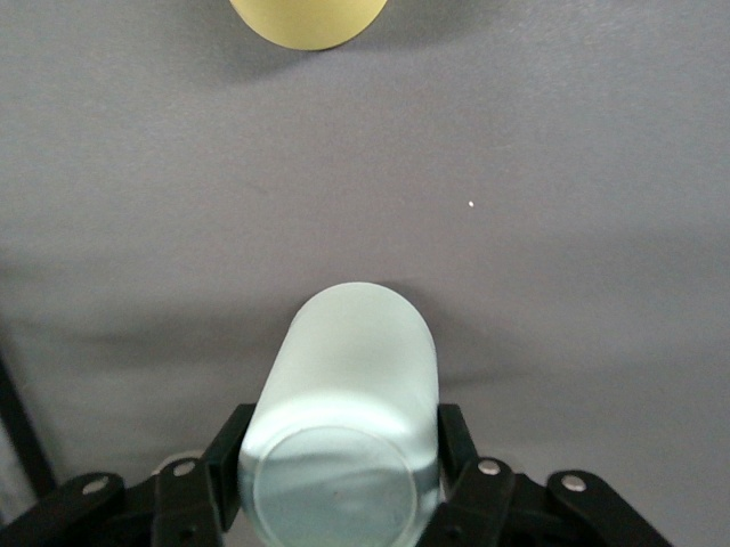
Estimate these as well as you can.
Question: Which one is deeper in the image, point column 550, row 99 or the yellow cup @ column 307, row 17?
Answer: point column 550, row 99

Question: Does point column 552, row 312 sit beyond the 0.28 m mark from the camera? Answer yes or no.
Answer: No.

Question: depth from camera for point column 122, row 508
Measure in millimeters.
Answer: 107

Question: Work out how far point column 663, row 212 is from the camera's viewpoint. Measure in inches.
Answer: 7.9

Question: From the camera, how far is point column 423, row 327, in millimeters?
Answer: 195

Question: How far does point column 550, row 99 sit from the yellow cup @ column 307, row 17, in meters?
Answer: 0.108

